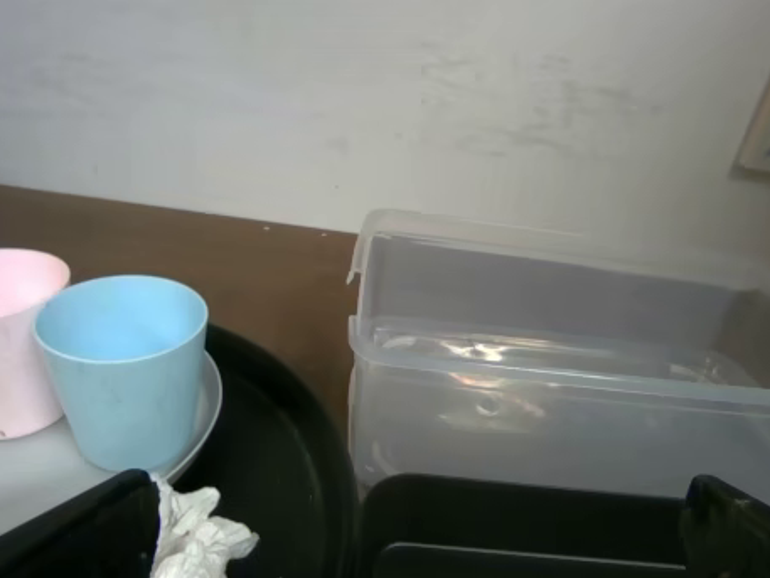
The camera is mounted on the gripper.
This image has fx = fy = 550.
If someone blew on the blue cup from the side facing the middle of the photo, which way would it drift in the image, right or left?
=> left
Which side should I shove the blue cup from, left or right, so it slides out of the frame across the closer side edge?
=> right
